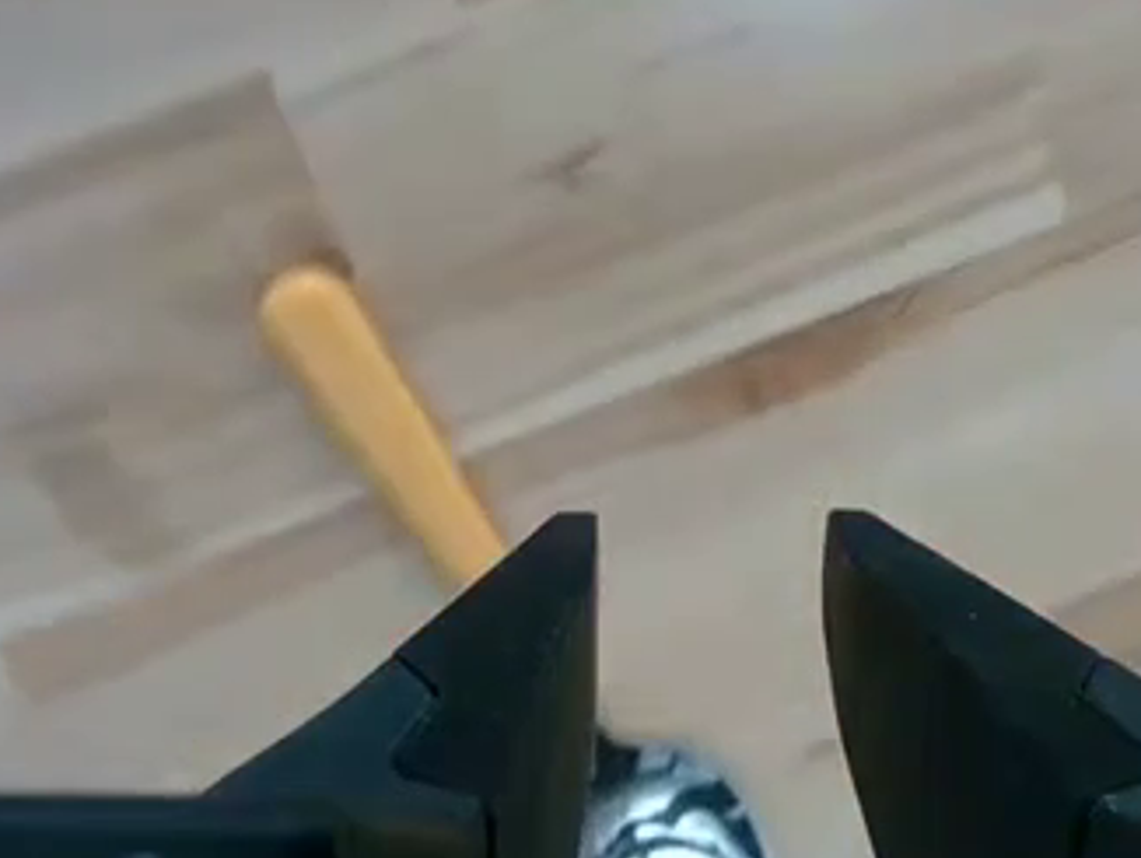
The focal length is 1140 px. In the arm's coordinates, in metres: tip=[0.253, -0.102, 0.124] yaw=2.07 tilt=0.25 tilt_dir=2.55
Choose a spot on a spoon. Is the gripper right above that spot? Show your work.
Spoon: pixel (411, 464)
Going straight down, the gripper lands at: (526, 315)
Error right in the picture: about -0.026 m
Error up in the picture: about -0.030 m
Picture right, in the arm's axes = (cos(yaw), sin(yaw)) = (cos(2.07), sin(2.07)) = (-0.479, 0.878)
Picture up, in the arm's axes = (-sin(yaw), cos(yaw)) = (-0.878, -0.479)
Move = error right * picture right + error up * picture up = -0.026 * (-0.479, 0.878) + (-0.030) * (-0.878, -0.479) = (0.039, -0.008) m
Target = tip + move = (0.253, -0.102) + (0.039, -0.008) = (0.292, -0.110) m
Distance to move = sqrt(0.039^2 + (-0.008)^2) = 0.040 m
Lined up (within 0.02 m)? 0.040 >= 0.02, so no
